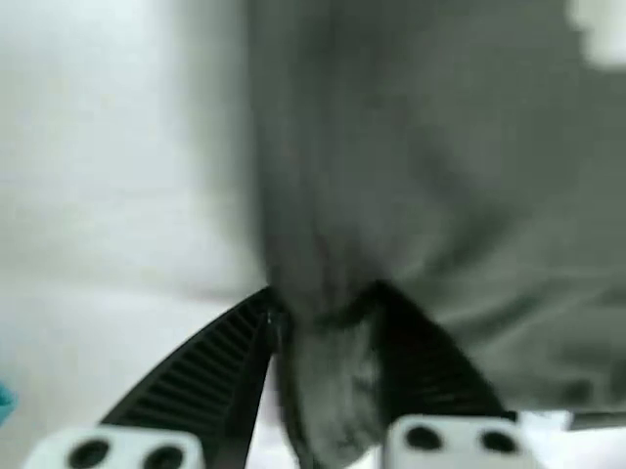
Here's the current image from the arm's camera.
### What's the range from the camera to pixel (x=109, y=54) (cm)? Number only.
8.6

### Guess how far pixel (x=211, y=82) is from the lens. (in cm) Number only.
9.2

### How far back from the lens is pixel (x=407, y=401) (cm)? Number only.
8.3

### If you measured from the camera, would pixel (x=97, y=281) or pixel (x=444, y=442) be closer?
pixel (x=444, y=442)

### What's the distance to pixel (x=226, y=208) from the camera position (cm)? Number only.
11.1

